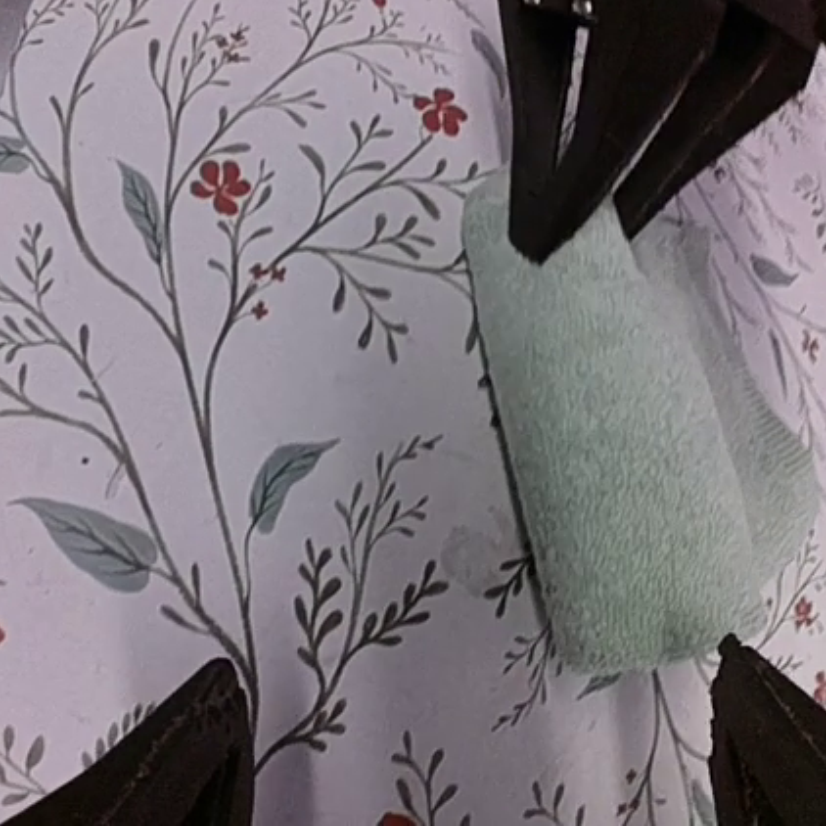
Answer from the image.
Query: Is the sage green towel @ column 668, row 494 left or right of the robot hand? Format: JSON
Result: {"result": "right"}
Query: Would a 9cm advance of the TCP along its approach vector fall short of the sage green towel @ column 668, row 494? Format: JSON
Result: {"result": false}
